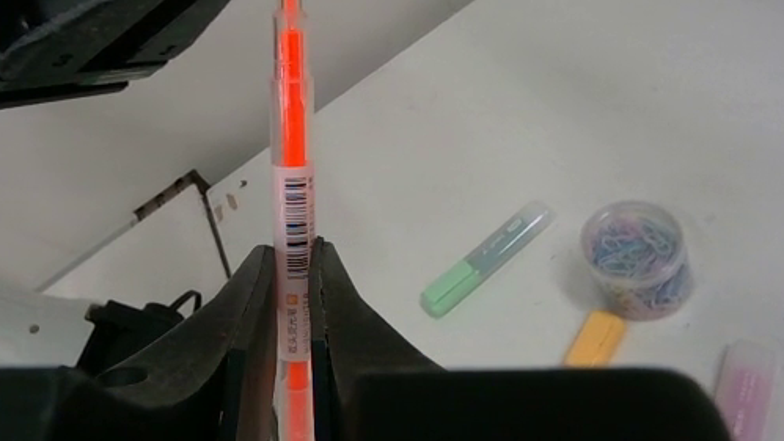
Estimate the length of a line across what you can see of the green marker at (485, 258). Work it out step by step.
Physical size ≈ 12.0 cm
Opposite edges: (426, 308), (547, 208)
Size in the image = √((547 − 426)² + (308 − 208)²) = 157 px
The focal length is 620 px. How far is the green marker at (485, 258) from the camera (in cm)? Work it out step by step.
Depth = focal length × physical size ÷ size in the image = 620 × 12.0 ÷ 157 = 47.4 cm
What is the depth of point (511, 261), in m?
0.47
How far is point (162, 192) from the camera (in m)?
0.76
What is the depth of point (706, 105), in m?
0.47
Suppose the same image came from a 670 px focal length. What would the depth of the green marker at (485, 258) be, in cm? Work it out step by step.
Depth = focal length × physical size ÷ size in the image = 670 × 12.0 ÷ 157 = 51.2 cm
